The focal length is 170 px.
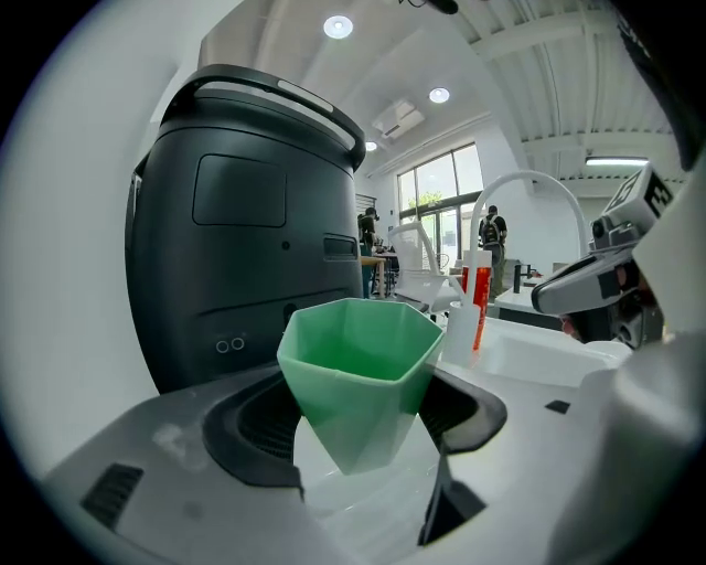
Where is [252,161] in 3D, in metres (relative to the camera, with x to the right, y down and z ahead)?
(-0.180, -0.210, 0.225)

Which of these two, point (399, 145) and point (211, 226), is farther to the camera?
point (399, 145)

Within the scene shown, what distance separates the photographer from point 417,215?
18.949 feet

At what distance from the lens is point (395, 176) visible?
595.0 centimetres

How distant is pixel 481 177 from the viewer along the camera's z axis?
11.522ft

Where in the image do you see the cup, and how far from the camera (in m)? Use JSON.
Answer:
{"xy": [359, 371], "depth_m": 0.114}

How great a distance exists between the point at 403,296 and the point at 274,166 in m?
1.043

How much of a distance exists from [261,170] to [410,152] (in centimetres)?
661.3

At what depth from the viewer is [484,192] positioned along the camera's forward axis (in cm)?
22.8

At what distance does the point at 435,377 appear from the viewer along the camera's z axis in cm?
8.1

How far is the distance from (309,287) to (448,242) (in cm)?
584.5

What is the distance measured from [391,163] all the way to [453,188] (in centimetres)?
253.6

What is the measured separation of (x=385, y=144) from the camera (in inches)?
198.96

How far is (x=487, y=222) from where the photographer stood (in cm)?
253.3

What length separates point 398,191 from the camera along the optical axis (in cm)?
612.5

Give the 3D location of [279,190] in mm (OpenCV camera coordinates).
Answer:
(-139, -169, 268)

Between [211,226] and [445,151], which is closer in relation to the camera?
[211,226]

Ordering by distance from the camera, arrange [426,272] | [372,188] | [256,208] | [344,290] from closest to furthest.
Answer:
[256,208] → [344,290] → [426,272] → [372,188]
